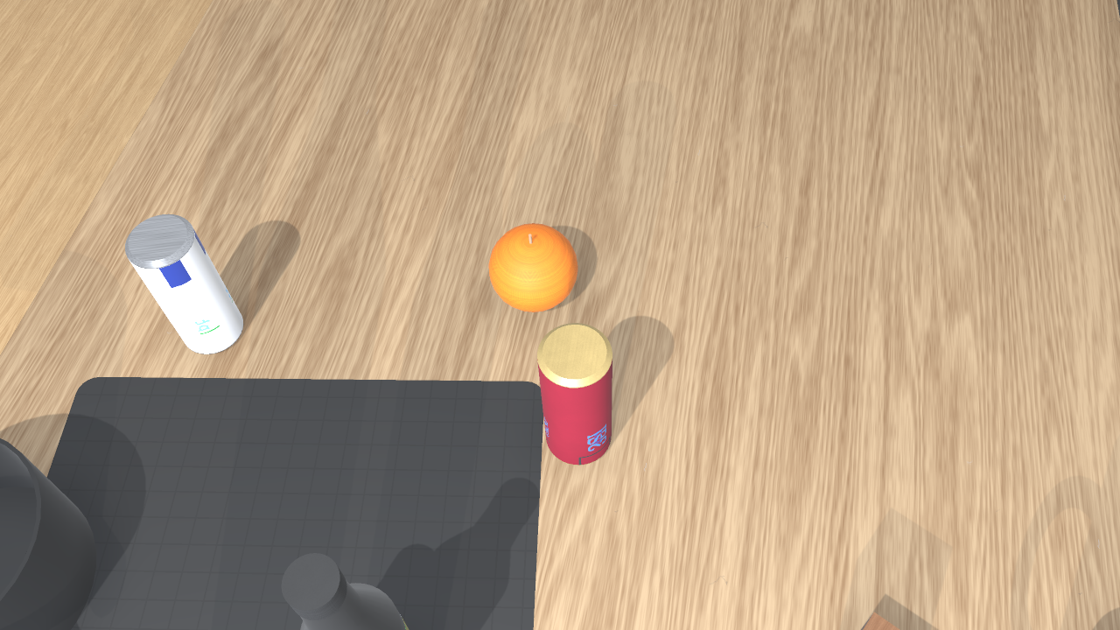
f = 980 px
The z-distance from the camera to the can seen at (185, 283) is 77.3 centimetres.
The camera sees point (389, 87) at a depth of 103.3 centimetres.
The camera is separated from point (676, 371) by 83.1 centimetres.
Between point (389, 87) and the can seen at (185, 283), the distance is 35.6 centimetres.
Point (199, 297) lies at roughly 79.3 centimetres from the camera.
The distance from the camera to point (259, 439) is 81.0 centimetres.
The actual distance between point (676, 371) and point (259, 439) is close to 35.1 centimetres.
